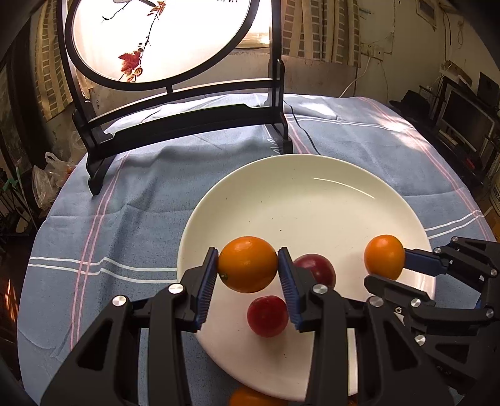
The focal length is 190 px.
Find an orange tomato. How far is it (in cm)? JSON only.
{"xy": [247, 267], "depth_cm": 10.4}
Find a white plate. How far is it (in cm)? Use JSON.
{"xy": [325, 206], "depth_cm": 21.1}
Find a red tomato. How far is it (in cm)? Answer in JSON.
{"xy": [266, 314], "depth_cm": 11.6}
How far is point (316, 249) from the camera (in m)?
0.179
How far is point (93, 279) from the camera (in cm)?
15.7
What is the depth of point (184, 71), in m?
0.226
